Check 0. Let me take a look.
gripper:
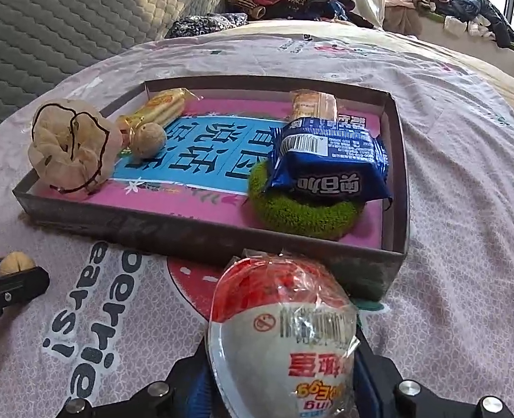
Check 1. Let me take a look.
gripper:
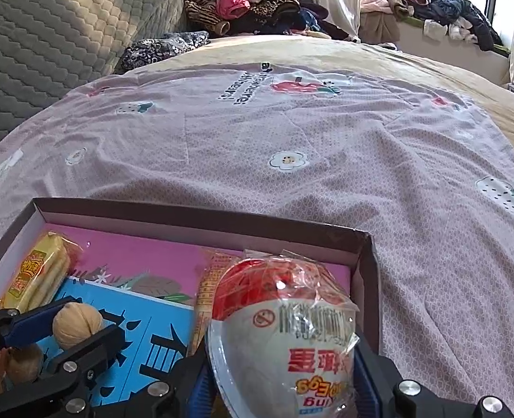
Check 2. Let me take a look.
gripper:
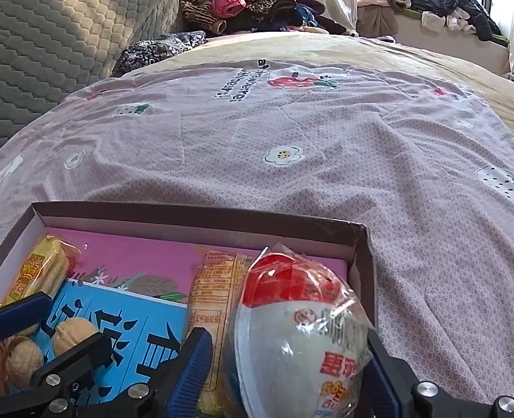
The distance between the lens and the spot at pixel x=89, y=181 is 28.0 cm.
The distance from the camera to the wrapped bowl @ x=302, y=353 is 8.1 cm.
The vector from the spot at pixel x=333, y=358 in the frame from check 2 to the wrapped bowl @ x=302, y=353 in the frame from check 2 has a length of 1.1 cm.
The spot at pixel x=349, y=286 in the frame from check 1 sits 16.6 cm from the camera.
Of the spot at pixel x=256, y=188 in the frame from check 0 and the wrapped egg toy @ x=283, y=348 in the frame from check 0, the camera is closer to the wrapped egg toy @ x=283, y=348 in the frame from check 0.
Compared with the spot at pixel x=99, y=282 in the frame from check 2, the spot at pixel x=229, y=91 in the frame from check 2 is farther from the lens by 25.0 cm.
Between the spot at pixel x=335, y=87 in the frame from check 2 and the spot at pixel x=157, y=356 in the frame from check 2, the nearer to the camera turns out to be the spot at pixel x=157, y=356 in the frame from check 2.
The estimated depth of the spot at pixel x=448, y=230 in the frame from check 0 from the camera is 15.9 cm.
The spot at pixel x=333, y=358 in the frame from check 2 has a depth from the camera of 8.2 cm.
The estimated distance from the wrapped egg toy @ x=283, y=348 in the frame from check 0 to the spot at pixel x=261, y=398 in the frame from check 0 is 1.7 cm.
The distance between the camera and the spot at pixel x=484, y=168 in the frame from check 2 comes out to 24.4 cm.
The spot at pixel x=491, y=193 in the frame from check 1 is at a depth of 23.3 cm.
